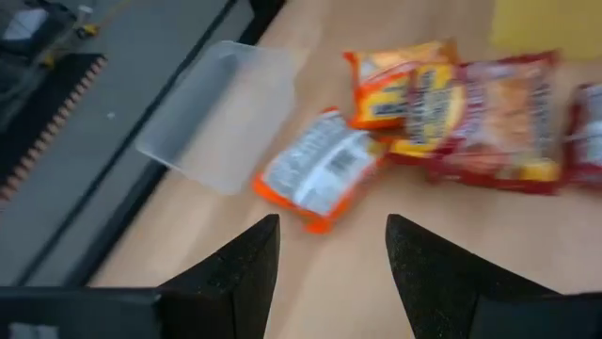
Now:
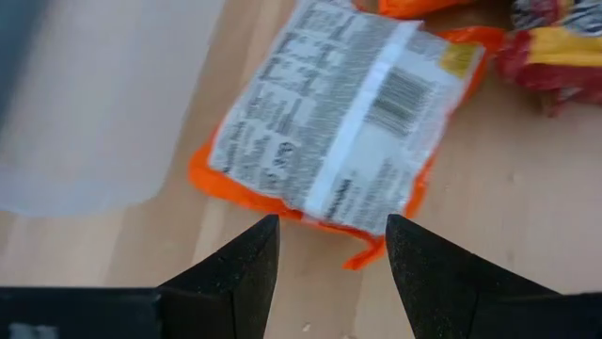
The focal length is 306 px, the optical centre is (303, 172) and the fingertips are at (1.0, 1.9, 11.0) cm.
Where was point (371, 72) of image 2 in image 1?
[334, 148]
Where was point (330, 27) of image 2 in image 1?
[325, 129]
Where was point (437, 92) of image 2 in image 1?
[359, 161]
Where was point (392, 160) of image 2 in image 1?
[333, 185]
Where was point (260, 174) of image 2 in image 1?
[279, 185]
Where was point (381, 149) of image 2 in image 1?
[329, 180]
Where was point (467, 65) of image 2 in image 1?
[379, 152]
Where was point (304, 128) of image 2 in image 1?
[301, 167]
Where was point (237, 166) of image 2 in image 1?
[272, 181]
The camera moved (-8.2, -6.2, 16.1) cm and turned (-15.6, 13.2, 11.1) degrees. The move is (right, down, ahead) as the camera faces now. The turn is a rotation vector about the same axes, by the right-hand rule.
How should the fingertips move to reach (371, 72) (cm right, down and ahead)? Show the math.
Match in image 1: (334, 148)
Lens distortion: small
Without the rotation = (334, 148) rotated by (15.6, -13.2, -11.1) degrees = (249, 61)
Disparity in x = 249 - 371 = -122 px
Pixels from centre = 249 - 303 = -54 px
Depth = (focal length · move right - pixels from centre · move ahead) / disparity = (306 · (-8.2) - (-54) · 16.1) / (-122) = (-2509.2 - (-869.4)) / (-122) = -1639.8 / (-122) = 13.4 cm
Right of the camera = (x - centre x) · depth / focal length = (371 - 303) · 13.4 / 306 = 3.0 cm
Down from the camera = (y - centre y) · depth / focal length = (72 - 172) · 13.4 / 306 = -4.4 cm
Offset = (right, down, depth) - fingertips = (3.0, -4.4, 13.4) - (1.0, 1.9, 11.0) = (2.0, -6.3, 2.4) cm
Between the fingers? no
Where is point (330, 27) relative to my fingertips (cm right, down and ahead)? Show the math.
Match in image 1: (325, 129)
Lens distortion: small
Without the rotation = (325, 129) rotated by (15.6, -13.2, -11.1) degrees = (235, 41)
Disparity in x = 235 - 330 = -95 px
Pixels from centre = 235 - 303 = -68 px
Depth = (focal length · move right - pixels from centre · move ahead) / disparity = (306 · (-8.2) - (-68) · 16.1) / (-95) = (-2509.2 - (-1094.8)) / (-95) = -1414.4 / (-95) = 14.9 cm
Right of the camera = (x - centre x) · depth / focal length = (330 - 303) · 14.9 / 306 = 1.3 cm
Down from the camera = (y - centre y) · depth / focal length = (27 - 172) · 14.9 / 306 = -7.1 cm
Offset = (right, down, depth) - fingertips = (1.3, -7.1, 14.9) - (1.0, 1.9, 11.0) = (0.3, -9.0, 3.9) cm
Between the fingers? no
